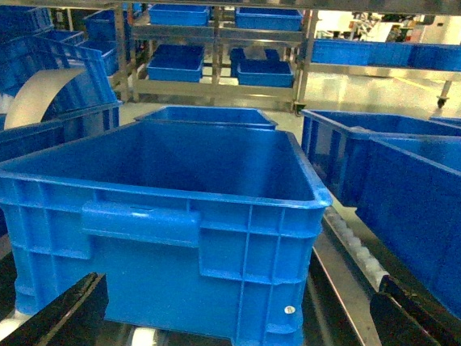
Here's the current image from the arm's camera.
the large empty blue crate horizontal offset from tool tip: left by 0.06 m
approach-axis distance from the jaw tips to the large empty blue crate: 0.16 m
